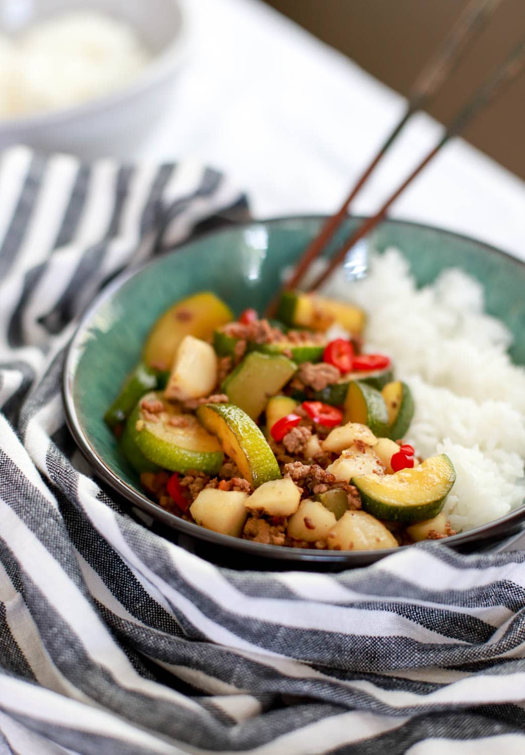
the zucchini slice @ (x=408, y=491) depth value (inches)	17
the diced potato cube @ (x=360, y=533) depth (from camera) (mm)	417
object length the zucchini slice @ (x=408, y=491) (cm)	4
